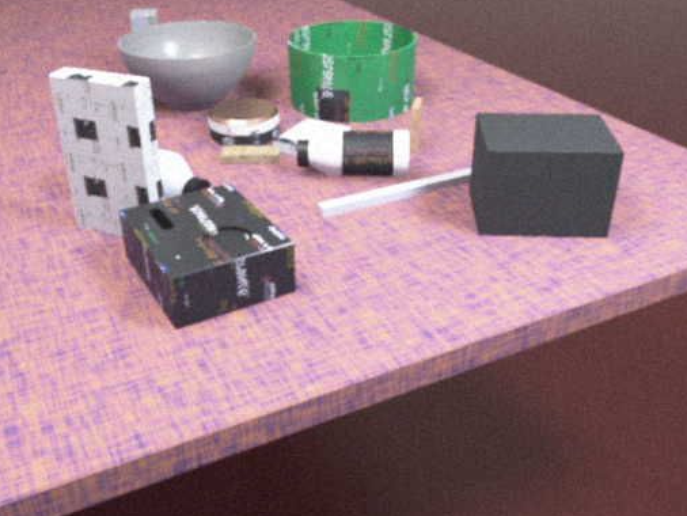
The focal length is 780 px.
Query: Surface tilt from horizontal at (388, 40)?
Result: Approximately 89 degrees
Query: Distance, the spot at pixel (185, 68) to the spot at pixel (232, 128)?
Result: Approximately 10.8 cm
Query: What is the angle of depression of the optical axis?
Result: Approximately 31 degrees
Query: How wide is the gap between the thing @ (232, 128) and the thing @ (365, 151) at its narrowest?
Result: Approximately 7.5 cm
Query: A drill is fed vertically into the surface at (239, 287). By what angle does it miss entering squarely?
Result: Approximately 90 degrees
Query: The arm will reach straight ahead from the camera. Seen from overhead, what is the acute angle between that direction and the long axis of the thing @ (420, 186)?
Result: Approximately 63 degrees
